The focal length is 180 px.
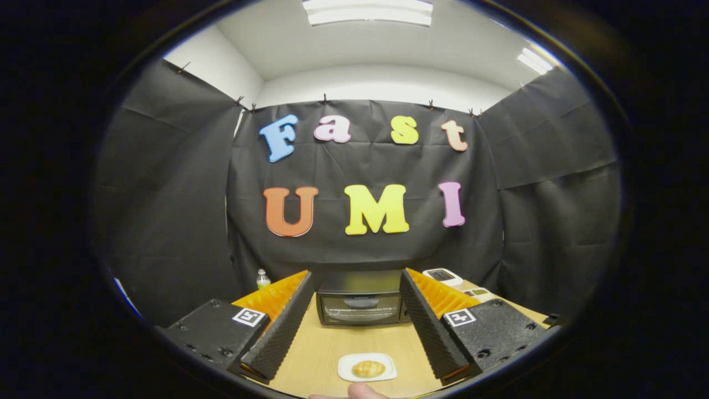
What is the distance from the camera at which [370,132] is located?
3.482 ft

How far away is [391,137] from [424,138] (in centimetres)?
23.7

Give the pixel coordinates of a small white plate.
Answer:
[346, 368]

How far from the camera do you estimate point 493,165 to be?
1.03m

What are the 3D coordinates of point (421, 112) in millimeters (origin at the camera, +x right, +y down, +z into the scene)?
(476, -793, 1148)

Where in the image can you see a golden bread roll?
(368,368)

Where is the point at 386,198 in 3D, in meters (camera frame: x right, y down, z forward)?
(0.151, -0.024, 0.995)

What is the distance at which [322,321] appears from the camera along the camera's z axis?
46.4cm

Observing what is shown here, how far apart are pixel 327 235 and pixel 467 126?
1.39 m

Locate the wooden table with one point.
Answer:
[322, 347]

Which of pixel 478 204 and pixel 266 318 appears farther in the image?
pixel 478 204

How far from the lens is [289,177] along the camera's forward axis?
0.96 m

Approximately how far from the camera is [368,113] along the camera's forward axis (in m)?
1.08

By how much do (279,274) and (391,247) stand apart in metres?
0.65

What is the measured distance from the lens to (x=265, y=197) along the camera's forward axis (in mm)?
910

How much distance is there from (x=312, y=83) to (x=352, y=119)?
0.91 m

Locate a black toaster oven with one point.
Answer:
(359, 301)

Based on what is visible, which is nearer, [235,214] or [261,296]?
[261,296]

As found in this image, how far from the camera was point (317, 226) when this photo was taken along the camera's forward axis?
91.7 cm

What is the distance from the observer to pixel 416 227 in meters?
0.96

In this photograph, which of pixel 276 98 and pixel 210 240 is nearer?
pixel 210 240

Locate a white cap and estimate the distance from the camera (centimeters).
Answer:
(261, 272), 58.0 centimeters
